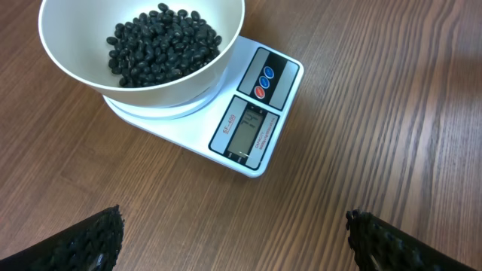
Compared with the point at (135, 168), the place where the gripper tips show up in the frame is lower.
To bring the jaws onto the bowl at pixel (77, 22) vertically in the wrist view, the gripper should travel 6.9 cm up.
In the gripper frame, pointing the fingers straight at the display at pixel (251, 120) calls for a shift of 1.1 cm right and 2.8 cm down.
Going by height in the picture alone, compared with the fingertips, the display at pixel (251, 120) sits higher.
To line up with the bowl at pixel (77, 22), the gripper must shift left.
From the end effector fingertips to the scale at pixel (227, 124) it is 16.8 cm.
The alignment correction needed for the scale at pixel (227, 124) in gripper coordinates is 1.5 cm left and 2.9 cm down.
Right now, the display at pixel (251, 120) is 17.5 cm from the gripper tips.
